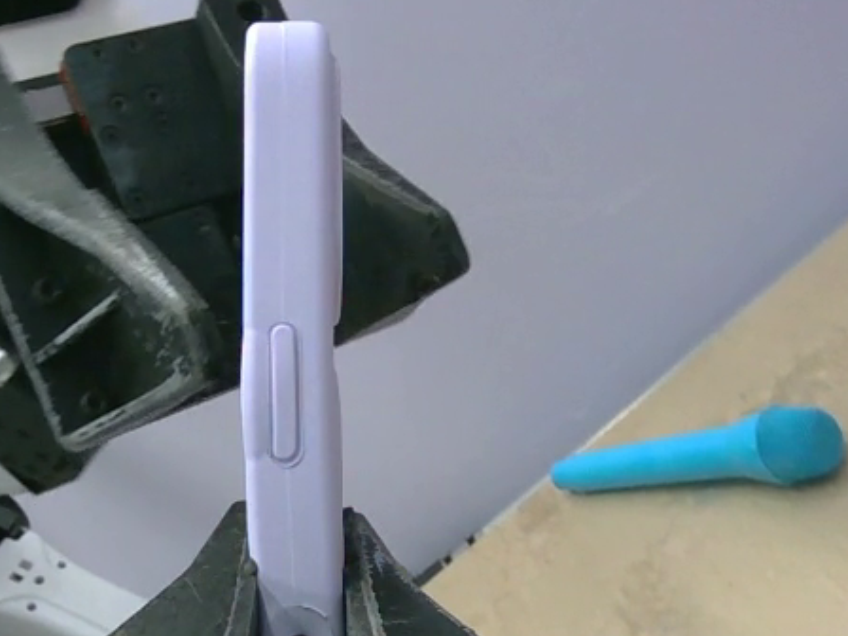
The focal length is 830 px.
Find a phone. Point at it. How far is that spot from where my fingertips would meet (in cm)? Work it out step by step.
Where the fingertips would meet: pixel (301, 571), depth ≈ 14.8 cm
Phone: pixel (294, 84), depth ≈ 10.9 cm
Forward = object depth - fingertip depth = 10.9 - 14.8 = -3.9 cm
Right of the fingertips ≈ -0.1 cm
Down from the fingertips ≈ -7.2 cm
Total distance = √(forward² + right² + down²) = √((-3.9)² + (-0.1)² + (-7.2)²) = 8.2 cm
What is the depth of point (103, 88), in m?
0.215
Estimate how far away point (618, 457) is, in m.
0.624
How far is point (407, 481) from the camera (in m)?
0.798
